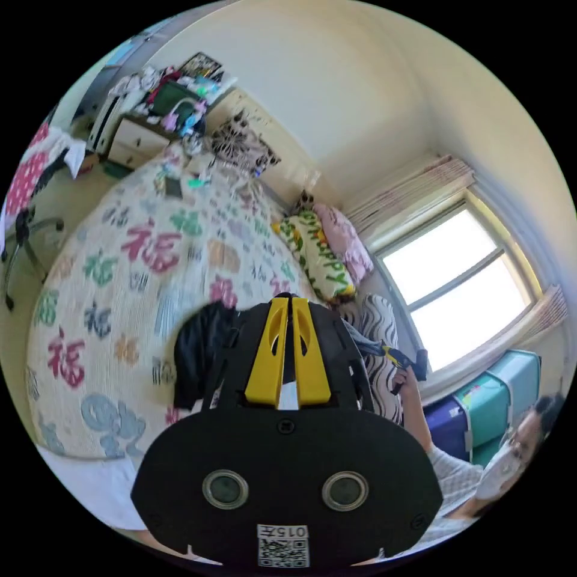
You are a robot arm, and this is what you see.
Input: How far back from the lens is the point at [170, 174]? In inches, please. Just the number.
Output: 26.6
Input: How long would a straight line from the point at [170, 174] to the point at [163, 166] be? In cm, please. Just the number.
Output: 8.2
